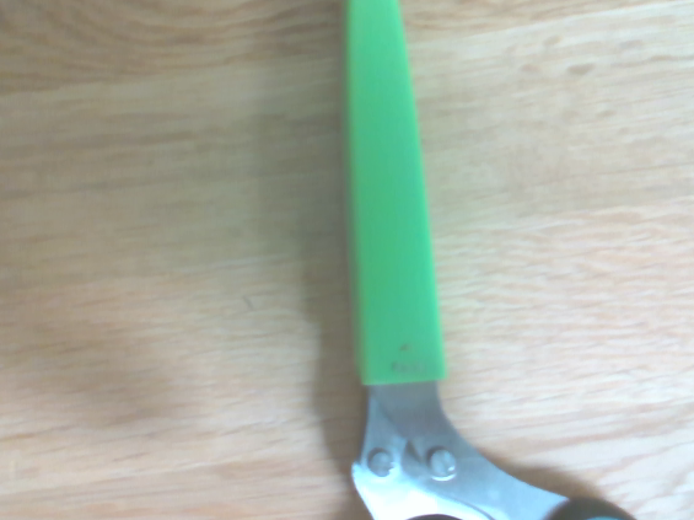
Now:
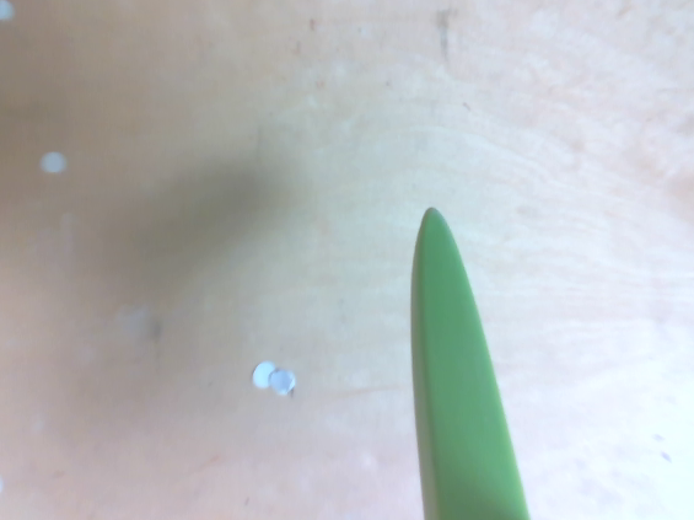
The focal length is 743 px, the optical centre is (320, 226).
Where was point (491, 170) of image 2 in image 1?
out of view
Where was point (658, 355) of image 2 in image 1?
out of view
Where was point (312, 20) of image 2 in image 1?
out of view
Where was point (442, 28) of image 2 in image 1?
out of view
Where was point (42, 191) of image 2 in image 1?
out of view
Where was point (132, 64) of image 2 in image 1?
out of view
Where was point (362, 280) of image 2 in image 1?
out of view
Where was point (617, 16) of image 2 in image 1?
out of view
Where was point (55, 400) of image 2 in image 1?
out of view
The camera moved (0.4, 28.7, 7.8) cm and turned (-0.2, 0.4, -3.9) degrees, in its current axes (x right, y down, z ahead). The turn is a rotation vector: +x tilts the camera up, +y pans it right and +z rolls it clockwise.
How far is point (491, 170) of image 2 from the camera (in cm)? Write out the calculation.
Match in image 1: out of view, so can't triangulate
Depth by eye ≈ 27.2 cm
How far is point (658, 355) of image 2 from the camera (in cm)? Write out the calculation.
Match in image 1: out of view, so can't triangulate
Depth by eye ≈ 28.4 cm
